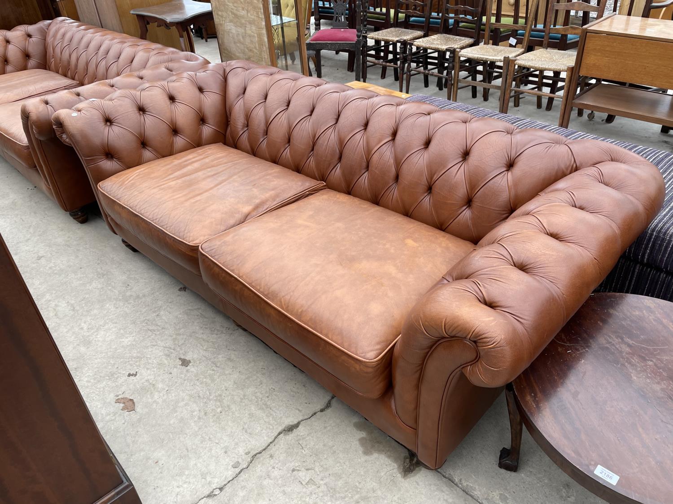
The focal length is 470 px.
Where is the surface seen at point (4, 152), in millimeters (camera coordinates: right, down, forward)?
(-2122, -640, 2982)

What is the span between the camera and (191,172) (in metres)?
2.11

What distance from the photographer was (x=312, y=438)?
147cm

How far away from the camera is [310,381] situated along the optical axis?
5.48 ft

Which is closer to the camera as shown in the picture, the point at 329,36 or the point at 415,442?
the point at 415,442

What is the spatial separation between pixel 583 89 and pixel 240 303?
9.75 ft

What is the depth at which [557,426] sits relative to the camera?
99 centimetres

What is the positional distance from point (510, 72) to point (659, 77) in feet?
3.19

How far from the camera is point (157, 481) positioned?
1378 millimetres

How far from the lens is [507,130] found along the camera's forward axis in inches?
62.7

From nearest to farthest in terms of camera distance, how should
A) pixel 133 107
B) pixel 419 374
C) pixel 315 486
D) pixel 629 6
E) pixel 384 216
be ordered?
1. pixel 419 374
2. pixel 315 486
3. pixel 384 216
4. pixel 133 107
5. pixel 629 6

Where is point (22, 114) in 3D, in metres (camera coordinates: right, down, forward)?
(-1.52, -0.67, 2.26)

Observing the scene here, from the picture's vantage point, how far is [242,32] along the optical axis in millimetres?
3121

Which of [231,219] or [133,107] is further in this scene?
[133,107]

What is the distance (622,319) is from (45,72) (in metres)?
4.31

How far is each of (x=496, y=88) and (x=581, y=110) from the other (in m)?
0.73

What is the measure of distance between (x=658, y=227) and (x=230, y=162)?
1.72m

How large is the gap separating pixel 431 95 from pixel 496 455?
3.62m

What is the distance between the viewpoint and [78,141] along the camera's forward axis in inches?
81.4

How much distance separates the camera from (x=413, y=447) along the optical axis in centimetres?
129

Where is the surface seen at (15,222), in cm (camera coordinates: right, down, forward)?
(-187, -17, 272)

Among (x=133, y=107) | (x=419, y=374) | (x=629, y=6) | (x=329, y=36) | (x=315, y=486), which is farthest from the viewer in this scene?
(x=329, y=36)
